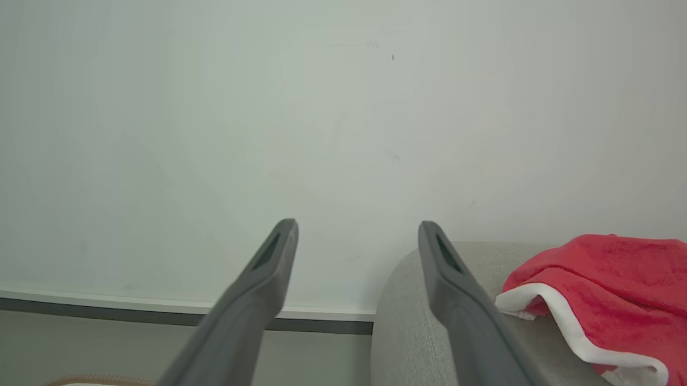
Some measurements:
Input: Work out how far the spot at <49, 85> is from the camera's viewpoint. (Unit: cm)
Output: around 53.9cm
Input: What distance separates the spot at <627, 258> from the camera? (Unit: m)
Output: around 0.245m
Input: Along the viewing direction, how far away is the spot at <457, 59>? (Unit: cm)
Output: around 48.8cm
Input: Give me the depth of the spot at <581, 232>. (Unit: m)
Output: around 0.585m
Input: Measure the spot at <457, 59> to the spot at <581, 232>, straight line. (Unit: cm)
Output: around 43.5cm
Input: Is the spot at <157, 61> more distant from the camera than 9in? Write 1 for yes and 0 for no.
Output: 1
